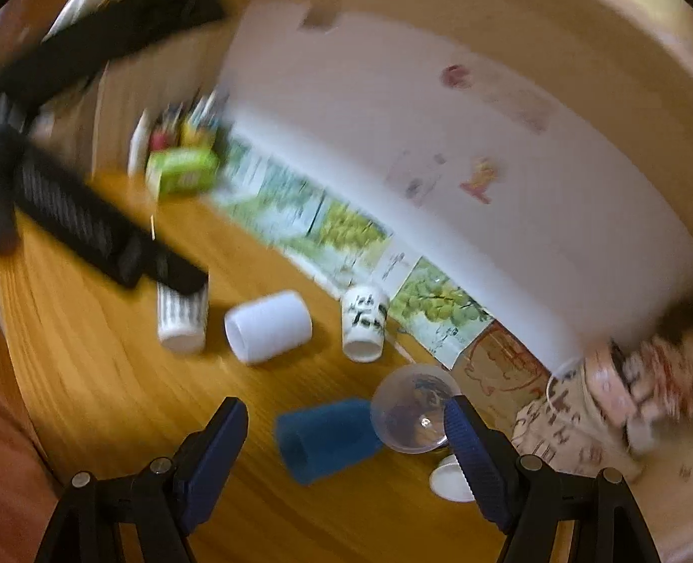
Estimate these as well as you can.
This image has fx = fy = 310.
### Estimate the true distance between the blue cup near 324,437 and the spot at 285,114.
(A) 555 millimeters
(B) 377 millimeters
A

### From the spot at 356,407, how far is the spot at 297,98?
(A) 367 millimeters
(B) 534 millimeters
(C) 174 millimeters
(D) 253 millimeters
B

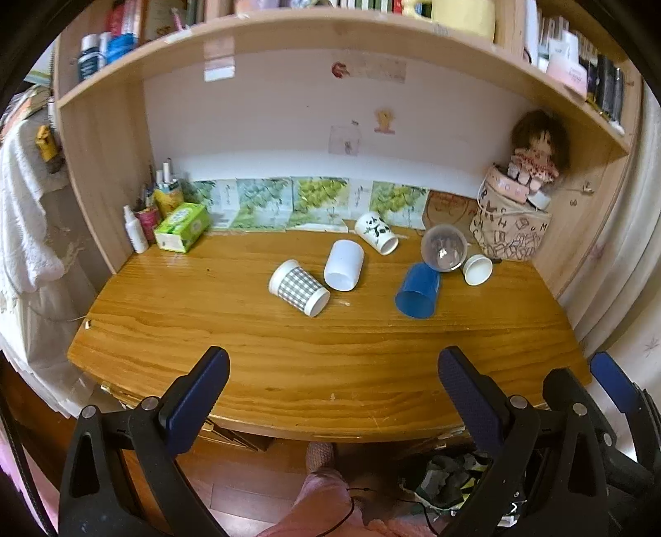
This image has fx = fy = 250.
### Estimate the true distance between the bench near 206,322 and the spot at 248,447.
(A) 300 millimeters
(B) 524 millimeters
B

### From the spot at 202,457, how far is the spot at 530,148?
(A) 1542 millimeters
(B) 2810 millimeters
A

